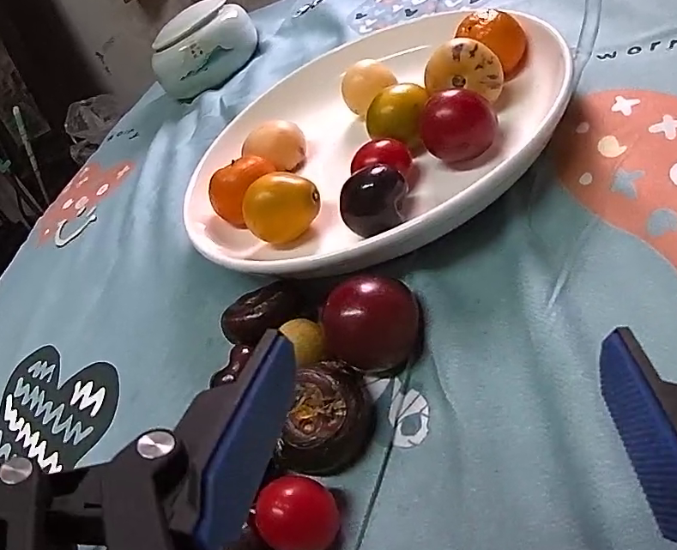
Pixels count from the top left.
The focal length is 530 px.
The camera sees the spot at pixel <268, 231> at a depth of 11.1 in.
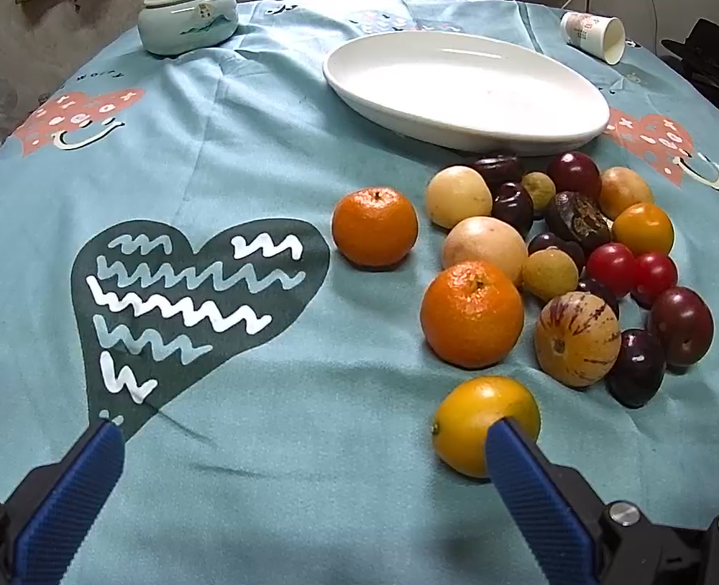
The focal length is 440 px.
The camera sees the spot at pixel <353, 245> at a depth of 8.8 in.
